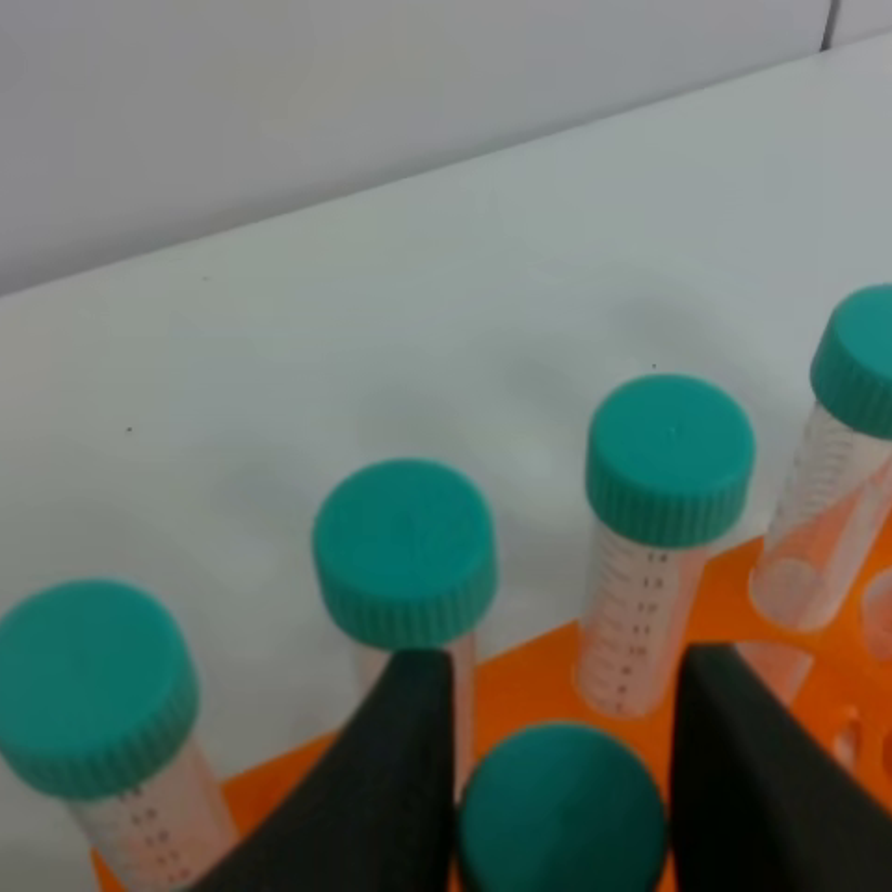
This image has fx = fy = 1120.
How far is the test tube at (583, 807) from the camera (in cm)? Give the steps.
Physical span ≈ 1.8 cm
Opposite edges: (463, 807), (662, 807)
Apparent span = 662 − 463 = 199 px
Depth = focal length × physical span / apparent span = 1120 × 1.8 / 199 = 10.1 cm
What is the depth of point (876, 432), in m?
0.158
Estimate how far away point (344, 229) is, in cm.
36.1
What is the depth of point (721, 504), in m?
0.140
